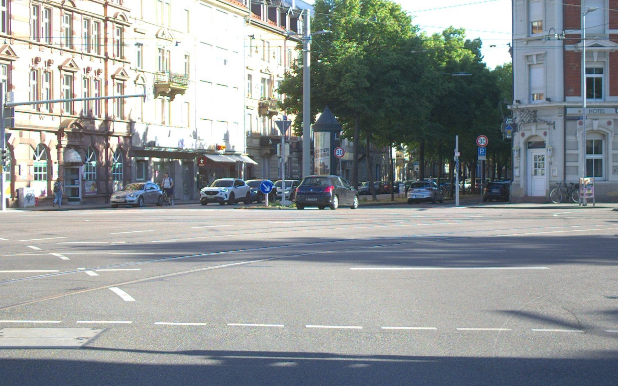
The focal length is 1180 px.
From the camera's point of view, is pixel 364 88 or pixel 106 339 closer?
pixel 106 339

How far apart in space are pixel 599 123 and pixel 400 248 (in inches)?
1532

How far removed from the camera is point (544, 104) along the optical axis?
58388mm

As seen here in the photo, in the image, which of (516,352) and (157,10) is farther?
(157,10)

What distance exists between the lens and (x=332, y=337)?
10.2 metres

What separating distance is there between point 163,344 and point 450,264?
353 inches

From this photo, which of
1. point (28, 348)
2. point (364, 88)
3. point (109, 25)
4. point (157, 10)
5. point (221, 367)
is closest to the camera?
point (221, 367)

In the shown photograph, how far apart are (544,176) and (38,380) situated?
5305 cm

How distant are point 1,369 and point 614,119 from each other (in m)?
52.2

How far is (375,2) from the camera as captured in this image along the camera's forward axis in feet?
232

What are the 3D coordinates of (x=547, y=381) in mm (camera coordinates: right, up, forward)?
(1721, -1346, 8475)

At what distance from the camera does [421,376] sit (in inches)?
337

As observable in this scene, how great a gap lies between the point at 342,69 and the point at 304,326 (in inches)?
2248

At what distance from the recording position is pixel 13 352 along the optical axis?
9141mm

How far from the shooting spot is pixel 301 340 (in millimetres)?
10218

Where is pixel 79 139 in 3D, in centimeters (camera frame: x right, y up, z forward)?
(-1335, 310, 6828)

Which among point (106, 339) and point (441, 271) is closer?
point (106, 339)

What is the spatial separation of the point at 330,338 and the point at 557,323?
2555 mm

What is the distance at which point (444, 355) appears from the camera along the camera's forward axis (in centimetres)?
957

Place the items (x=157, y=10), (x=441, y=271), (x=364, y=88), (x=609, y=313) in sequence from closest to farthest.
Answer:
(x=609, y=313)
(x=441, y=271)
(x=364, y=88)
(x=157, y=10)

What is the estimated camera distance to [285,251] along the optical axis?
20.2 meters

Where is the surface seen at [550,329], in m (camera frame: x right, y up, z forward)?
(2.29, -1.28, 11.15)

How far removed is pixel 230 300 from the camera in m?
12.9
